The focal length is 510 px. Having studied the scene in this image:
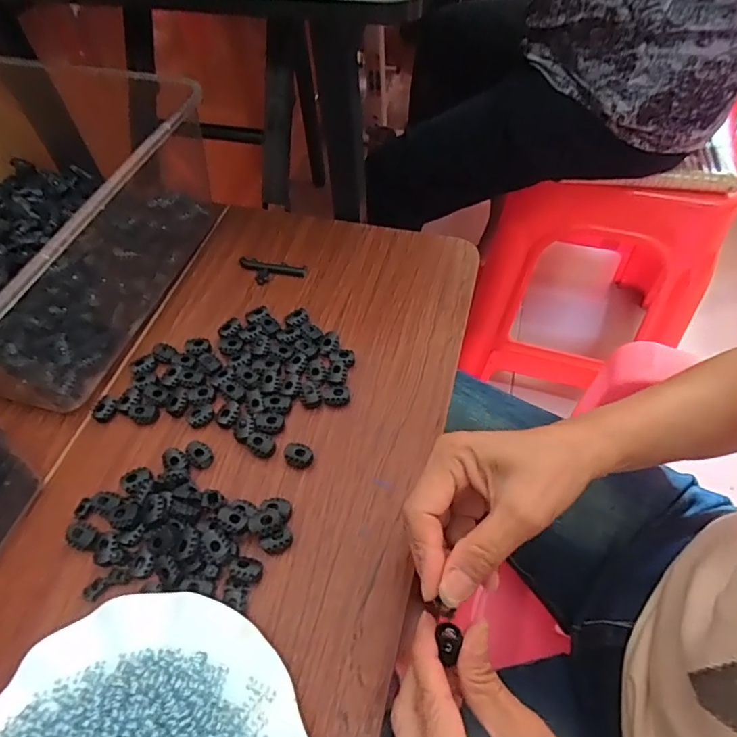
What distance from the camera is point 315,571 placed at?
347 millimetres

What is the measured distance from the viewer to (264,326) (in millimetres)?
458

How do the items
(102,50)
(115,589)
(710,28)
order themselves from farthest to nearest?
(102,50) → (710,28) → (115,589)

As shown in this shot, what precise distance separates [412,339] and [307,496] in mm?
166

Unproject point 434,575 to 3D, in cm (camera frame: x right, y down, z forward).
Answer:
(3.4, 10.8, 26.4)

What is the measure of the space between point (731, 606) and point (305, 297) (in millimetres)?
384

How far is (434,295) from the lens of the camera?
1.579 feet

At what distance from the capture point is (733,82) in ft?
1.67

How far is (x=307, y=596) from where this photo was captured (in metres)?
0.34

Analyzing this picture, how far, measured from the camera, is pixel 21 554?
35.8cm

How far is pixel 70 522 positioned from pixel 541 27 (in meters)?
0.68

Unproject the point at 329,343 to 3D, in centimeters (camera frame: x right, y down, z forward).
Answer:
(-3.4, -2.2, 44.4)

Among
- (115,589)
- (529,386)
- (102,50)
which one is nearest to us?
(115,589)

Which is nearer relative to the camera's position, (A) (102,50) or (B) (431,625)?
(B) (431,625)

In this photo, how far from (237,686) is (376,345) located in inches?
10.82

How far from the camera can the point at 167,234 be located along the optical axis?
19.34 inches

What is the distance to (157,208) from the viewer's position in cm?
51.5

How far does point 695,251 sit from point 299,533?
64.2cm

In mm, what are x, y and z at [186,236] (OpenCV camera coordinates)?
(-180, -130, 500)

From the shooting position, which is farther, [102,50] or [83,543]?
[102,50]

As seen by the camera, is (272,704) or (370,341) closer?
(272,704)

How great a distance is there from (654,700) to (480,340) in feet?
2.11

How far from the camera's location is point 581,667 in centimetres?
41.3
